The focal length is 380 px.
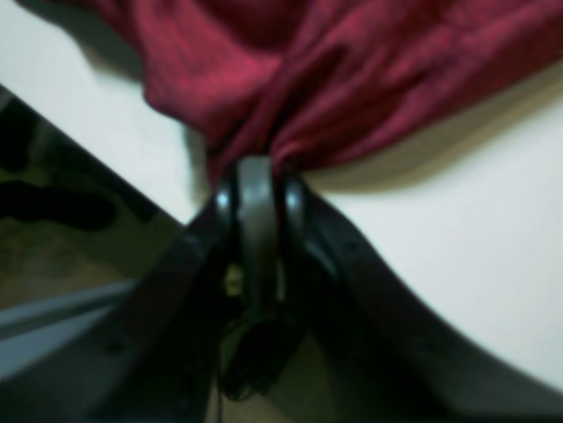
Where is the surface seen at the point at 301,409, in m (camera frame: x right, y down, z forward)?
(0.042, 0.421, 0.810)

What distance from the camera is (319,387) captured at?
806 mm

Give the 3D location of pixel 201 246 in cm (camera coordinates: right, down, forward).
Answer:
(-1.7, 0.8, 8.3)

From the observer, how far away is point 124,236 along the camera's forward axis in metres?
0.909

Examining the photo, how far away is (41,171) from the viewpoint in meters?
0.941

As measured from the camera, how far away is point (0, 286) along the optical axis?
0.999 meters

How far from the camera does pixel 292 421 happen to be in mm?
814

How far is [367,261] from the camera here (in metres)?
0.081

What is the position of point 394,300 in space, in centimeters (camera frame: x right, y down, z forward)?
(2.0, 1.6, 6.9)

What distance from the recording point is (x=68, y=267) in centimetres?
94.6

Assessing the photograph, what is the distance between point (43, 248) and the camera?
96.7 centimetres

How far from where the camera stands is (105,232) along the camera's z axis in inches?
36.29
